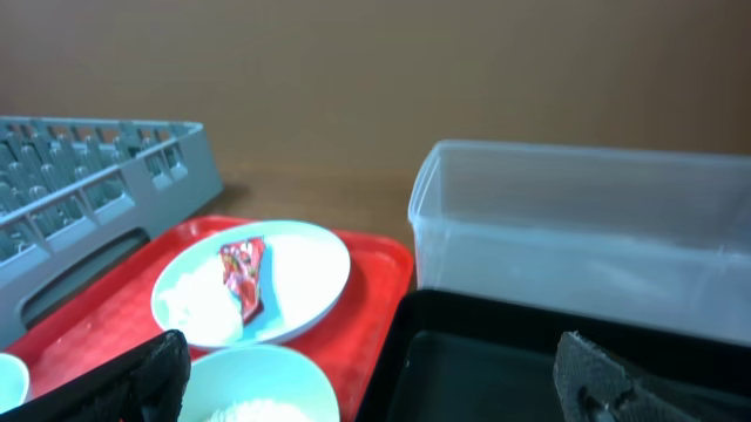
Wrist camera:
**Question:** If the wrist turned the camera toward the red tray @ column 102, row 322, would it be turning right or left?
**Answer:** left

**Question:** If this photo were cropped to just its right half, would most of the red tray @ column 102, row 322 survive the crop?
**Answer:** no

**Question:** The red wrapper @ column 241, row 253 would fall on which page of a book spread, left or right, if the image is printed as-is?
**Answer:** left

